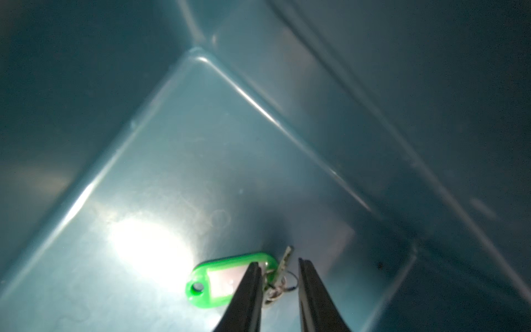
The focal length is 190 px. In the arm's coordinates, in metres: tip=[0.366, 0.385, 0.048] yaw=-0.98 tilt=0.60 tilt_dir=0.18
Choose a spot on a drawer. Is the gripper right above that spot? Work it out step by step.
Drawer: pixel (201, 138)
Where the gripper would land: (261, 255)
Gap right in the picture ≈ -0.038 m
Gap up in the picture ≈ 0.066 m
Picture right, in the arm's axes = (cos(yaw), sin(yaw)) = (cos(-0.98), sin(-0.98)) = (0.557, -0.830)
Picture up, in the arm's axes = (-sin(yaw), cos(yaw)) = (0.830, 0.557)
Move = gap right · picture right + gap up · picture up = -0.038 · (0.557, -0.830) + 0.066 · (0.830, 0.557) = (0.034, 0.068) m
New position = tip + move = (0.366, 0.385) + (0.034, 0.068) = (0.400, 0.453) m
Distance to move = √(0.034² + 0.068²) = 0.076 m
Lined up (within 0.02 m)? 0.076 ≥ 0.02, so no
